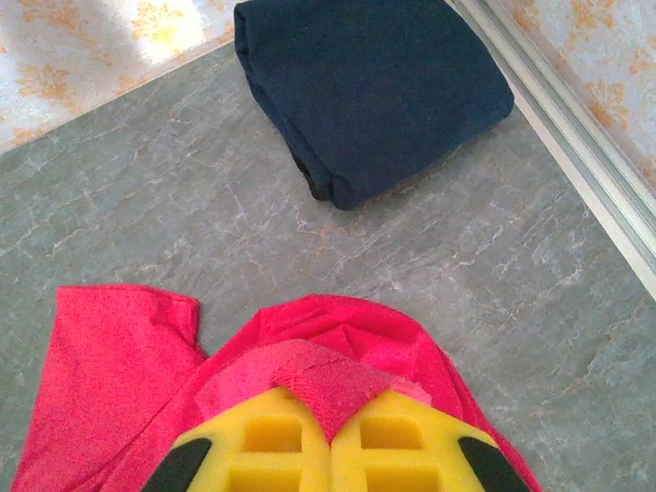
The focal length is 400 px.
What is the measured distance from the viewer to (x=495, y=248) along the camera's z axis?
0.33 metres

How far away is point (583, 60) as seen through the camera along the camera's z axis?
1.179 feet

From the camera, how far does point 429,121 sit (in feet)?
1.05

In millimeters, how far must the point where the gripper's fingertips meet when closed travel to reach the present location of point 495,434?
245

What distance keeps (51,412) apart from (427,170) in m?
0.40

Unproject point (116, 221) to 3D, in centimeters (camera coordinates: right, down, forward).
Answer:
(-22.1, -2.1, 40.7)

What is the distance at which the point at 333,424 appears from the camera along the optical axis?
67mm

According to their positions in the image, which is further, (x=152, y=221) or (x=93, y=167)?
(x=93, y=167)

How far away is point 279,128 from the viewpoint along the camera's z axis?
0.37m

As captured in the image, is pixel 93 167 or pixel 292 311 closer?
pixel 292 311

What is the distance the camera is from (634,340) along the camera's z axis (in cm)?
28.7

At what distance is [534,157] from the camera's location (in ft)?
1.13

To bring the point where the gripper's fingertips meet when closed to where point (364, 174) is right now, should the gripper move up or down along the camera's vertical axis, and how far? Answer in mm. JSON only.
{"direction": "up", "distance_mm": 88}

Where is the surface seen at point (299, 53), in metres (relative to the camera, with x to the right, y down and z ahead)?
(-0.028, -0.164, 0.346)

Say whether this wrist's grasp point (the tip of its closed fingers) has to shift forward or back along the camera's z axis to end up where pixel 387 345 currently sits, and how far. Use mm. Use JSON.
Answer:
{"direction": "forward", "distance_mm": 208}

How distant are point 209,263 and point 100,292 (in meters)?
0.11

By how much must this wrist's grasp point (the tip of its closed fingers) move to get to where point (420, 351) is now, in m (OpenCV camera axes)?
(0.065, 0.045, 0.203)

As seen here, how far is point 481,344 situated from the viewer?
1.003 feet

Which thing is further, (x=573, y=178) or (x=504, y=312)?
(x=573, y=178)

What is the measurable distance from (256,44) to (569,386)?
1.215 feet

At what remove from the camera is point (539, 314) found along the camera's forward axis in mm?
304

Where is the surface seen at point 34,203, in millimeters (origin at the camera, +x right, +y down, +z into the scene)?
(-328, -43, 437)

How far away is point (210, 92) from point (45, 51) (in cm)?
17.0

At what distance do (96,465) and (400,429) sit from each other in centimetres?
36.6

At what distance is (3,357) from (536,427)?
0.47m

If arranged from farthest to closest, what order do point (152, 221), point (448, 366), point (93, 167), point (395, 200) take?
point (93, 167) → point (152, 221) → point (395, 200) → point (448, 366)

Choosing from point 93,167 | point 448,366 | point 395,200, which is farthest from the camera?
point 93,167
